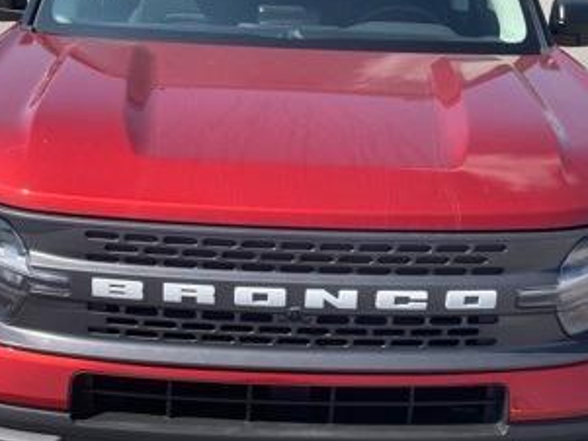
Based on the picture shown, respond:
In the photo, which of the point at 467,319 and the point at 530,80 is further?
the point at 530,80

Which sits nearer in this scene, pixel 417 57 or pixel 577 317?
pixel 577 317

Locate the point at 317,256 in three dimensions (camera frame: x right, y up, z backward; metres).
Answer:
(0.05, -0.08, -2.15)

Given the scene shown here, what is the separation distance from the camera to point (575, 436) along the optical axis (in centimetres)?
224

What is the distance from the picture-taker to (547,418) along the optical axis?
2226 mm

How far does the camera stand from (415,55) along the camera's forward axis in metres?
3.28

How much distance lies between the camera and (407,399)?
7.22 ft

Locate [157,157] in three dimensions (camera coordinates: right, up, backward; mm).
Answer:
(-298, 138, -2261)

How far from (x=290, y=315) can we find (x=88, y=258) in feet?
1.44

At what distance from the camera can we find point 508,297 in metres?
2.20

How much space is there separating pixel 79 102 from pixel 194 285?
0.68 m

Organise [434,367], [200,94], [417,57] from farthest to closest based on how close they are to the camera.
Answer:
1. [417,57]
2. [200,94]
3. [434,367]

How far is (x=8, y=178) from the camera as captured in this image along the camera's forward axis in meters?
2.23

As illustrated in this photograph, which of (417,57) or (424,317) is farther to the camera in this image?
(417,57)

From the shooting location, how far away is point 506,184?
2.26 metres

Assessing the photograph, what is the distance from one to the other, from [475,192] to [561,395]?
1.56 ft

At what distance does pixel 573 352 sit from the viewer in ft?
7.39

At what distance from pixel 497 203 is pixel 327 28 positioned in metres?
1.50

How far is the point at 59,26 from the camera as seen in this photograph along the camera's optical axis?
3414mm

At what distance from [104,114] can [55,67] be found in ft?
1.61

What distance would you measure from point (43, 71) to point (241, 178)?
934 millimetres

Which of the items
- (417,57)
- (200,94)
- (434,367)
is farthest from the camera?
(417,57)

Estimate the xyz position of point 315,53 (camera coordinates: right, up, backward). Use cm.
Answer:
(7, 51, -320)
